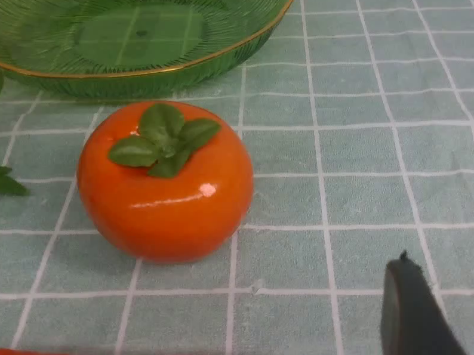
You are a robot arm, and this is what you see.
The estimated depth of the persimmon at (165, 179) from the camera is 24.2 centimeters.
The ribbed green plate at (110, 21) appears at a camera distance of 46.9 centimeters.
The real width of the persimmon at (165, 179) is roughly 8.3 centimeters.
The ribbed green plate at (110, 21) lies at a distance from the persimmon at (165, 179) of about 27.6 centimeters.
